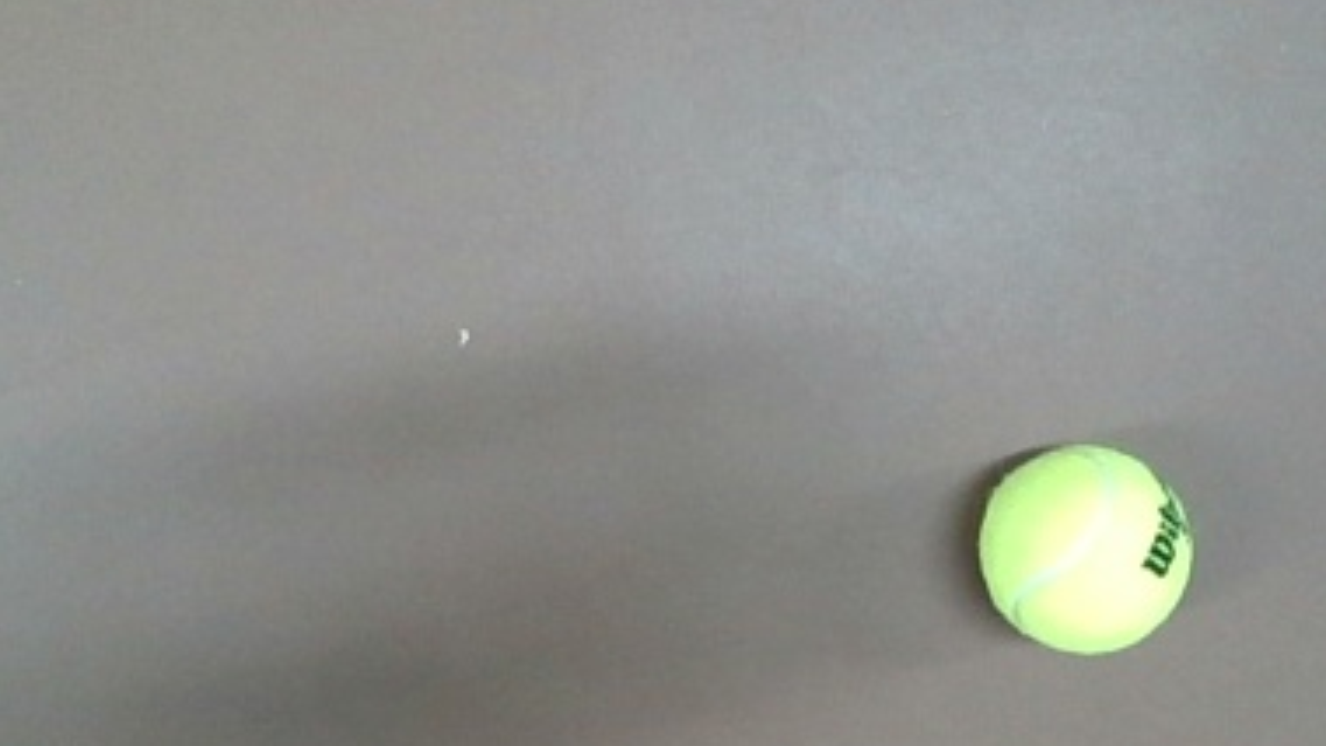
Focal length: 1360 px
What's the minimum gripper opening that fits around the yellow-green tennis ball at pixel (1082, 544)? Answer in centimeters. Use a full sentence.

Measured across, the yellow-green tennis ball at pixel (1082, 544) comes to 6.5 centimetres.

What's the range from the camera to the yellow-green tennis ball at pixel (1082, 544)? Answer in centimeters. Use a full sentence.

From the viewpoint of this photo, the yellow-green tennis ball at pixel (1082, 544) is 41.9 centimetres away.

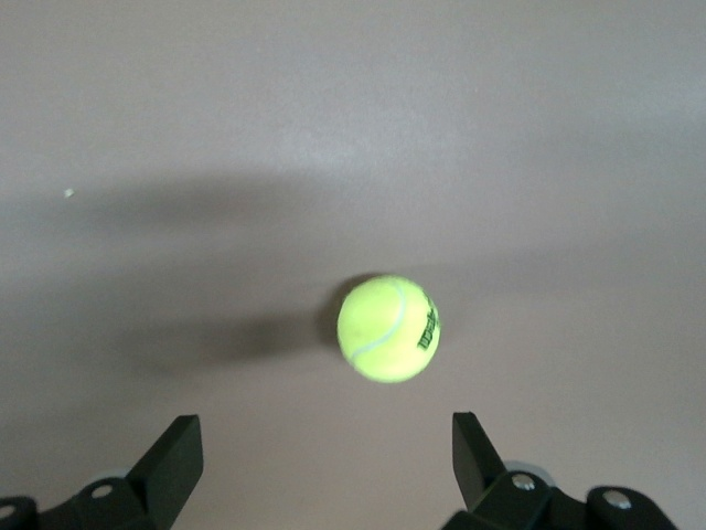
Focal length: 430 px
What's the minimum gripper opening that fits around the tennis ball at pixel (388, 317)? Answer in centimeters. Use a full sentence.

Measured across, the tennis ball at pixel (388, 317) comes to 6.5 centimetres.

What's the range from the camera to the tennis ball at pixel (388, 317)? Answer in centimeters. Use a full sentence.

From the viewpoint of this photo, the tennis ball at pixel (388, 317) is 25.9 centimetres away.

